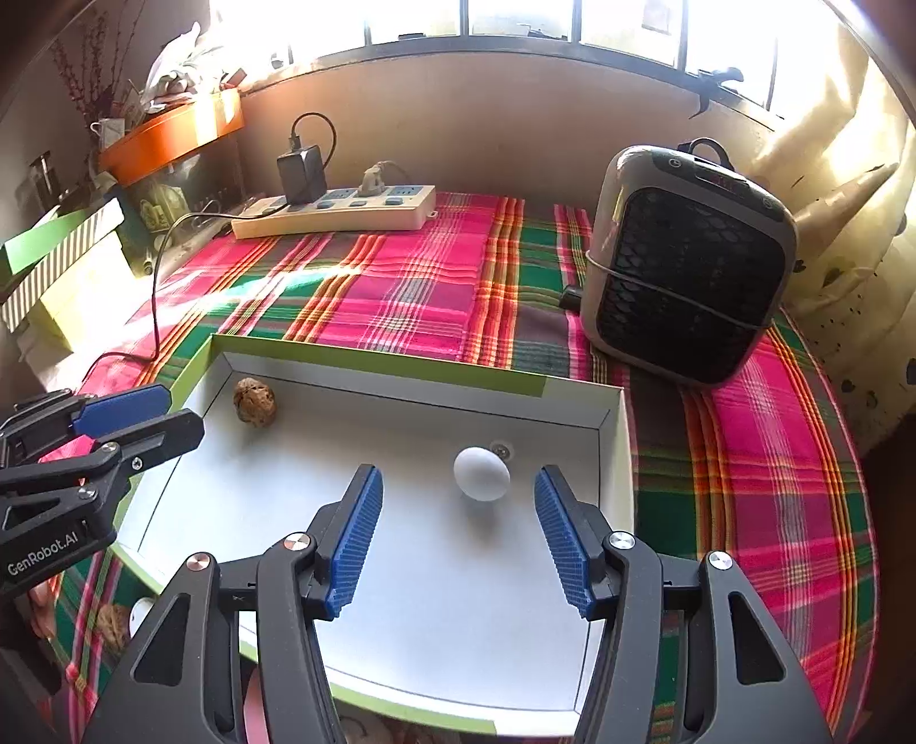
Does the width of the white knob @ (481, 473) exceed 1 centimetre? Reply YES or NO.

YES

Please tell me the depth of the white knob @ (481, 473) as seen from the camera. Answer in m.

0.143 metres

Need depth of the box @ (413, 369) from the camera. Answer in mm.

171 millimetres

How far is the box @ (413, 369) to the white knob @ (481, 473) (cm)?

6.1 centimetres

